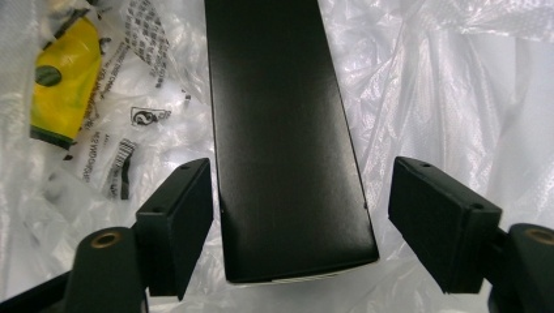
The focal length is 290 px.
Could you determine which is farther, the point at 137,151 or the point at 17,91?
the point at 137,151

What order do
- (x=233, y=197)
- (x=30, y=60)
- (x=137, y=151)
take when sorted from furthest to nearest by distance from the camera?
1. (x=137, y=151)
2. (x=30, y=60)
3. (x=233, y=197)

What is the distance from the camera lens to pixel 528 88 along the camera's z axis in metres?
0.168

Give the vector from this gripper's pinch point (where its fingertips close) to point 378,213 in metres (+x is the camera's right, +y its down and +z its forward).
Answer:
(0.043, 0.022, 0.031)

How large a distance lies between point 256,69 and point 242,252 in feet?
0.215

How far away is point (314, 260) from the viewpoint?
8.6cm

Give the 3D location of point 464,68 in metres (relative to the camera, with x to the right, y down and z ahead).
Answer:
(0.110, -0.051, 0.165)

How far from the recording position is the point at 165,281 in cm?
6.4

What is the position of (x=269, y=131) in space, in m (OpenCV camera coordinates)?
(-0.002, -0.008, 0.093)

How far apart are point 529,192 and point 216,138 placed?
0.548 ft

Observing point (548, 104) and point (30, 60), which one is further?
point (548, 104)

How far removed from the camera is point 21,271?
0.132 meters

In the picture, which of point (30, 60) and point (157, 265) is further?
point (30, 60)

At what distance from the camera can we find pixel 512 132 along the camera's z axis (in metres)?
0.159

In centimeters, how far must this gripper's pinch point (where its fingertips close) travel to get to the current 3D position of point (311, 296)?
6.2

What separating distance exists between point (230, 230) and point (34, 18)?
116mm

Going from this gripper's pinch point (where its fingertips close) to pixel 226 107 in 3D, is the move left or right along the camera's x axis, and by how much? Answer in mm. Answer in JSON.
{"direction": "left", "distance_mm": 25}

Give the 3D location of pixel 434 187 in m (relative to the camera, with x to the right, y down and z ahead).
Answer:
(0.039, 0.008, 0.070)

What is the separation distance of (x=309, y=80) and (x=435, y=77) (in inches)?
3.97

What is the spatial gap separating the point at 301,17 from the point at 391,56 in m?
0.080

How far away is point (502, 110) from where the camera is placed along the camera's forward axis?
6.36 inches

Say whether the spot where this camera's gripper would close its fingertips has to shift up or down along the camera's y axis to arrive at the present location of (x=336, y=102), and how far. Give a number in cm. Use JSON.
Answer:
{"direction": "up", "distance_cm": 2.6}

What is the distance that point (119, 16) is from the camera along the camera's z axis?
6.11 inches

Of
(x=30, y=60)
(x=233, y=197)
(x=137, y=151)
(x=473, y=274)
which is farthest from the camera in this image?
(x=137, y=151)

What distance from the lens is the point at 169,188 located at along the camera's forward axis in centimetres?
7.3

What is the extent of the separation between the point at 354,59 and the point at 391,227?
3.90 inches

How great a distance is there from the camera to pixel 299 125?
0.327ft
